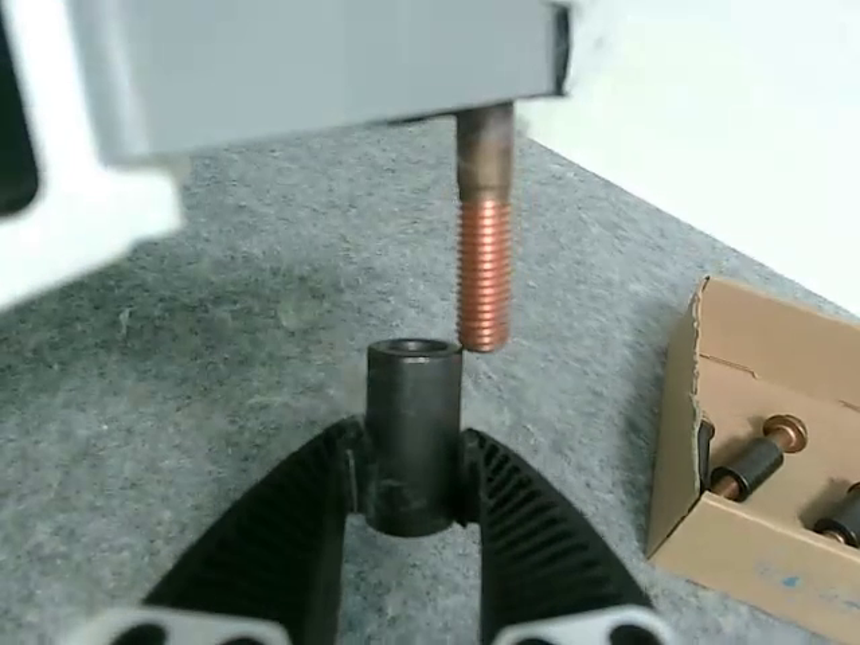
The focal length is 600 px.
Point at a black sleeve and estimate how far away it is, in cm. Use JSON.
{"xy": [413, 427], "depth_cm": 11.1}
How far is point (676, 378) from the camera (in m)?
0.30
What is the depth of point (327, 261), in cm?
35.6
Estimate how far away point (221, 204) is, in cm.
38.0
